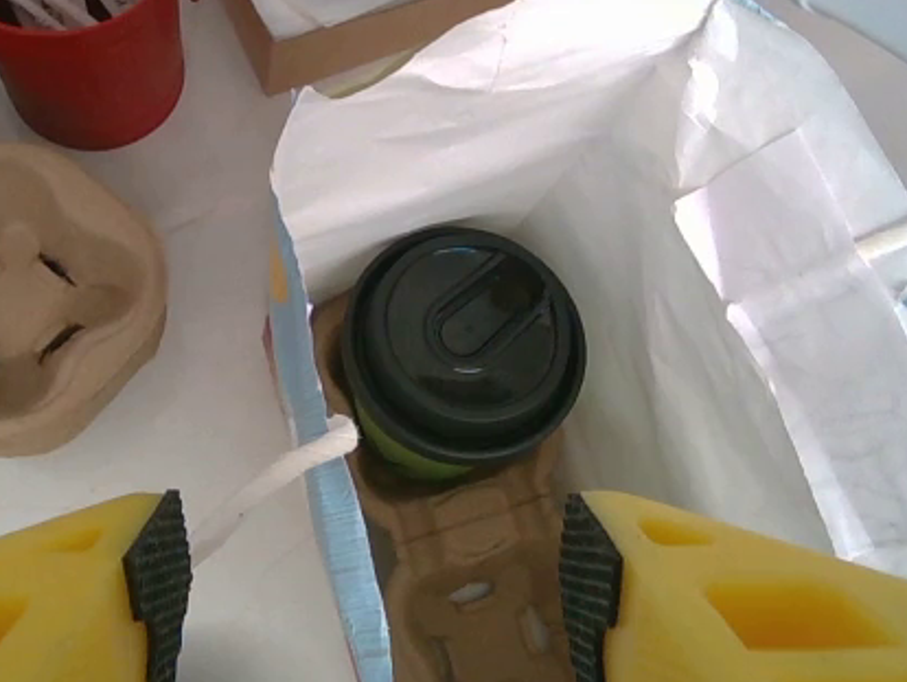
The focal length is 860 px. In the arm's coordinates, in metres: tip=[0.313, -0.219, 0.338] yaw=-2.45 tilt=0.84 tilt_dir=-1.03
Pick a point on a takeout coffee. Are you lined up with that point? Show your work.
Takeout coffee: pixel (463, 347)
Going straight down, the gripper lands at: (311, 545)
Error right in the picture ≈ 0.065 m
Error up in the picture ≈ 0.068 m
Picture right, in the arm's axes = (cos(yaw), sin(yaw)) = (cos(-2.45), sin(-2.45)) = (-0.770, -0.638)
Picture up, in the arm's axes = (-sin(yaw), cos(yaw)) = (0.638, -0.770)
Move = error right × picture right + error up × picture up = 0.065 × (-0.770, -0.638) + 0.068 × (0.638, -0.770) = (-0.007, -0.094) m
New position = tip + move = (0.313, -0.219) + (-0.007, -0.094) = (0.306, -0.313) m
Length of the move = √((-0.007)² + (-0.094)²) = 0.094 m
Lined up (within 0.02 m)? 0.094 ≥ 0.02, so no
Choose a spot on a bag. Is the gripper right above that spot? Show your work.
Bag: pixel (796, 240)
Going straight down, the gripper lands at: (311, 545)
Error right in the picture ≈ 0.119 m
Error up in the picture ≈ 0.070 m
Picture right, in the arm's axes = (cos(yaw), sin(yaw)) = (cos(-2.45), sin(-2.45)) = (-0.770, -0.638)
Picture up, in the arm's axes = (-sin(yaw), cos(yaw)) = (0.638, -0.770)
Move = error right × picture right + error up × picture up = 0.119 × (-0.770, -0.638) + 0.070 × (0.638, -0.770) = (-0.047, -0.130) m
New position = tip + move = (0.313, -0.219) + (-0.047, -0.130) = (0.266, -0.349) m
Length of the move = √((-0.047)² + (-0.130)²) = 0.138 m
Lined up (within 0.02 m)? 0.138 ≥ 0.02, so no
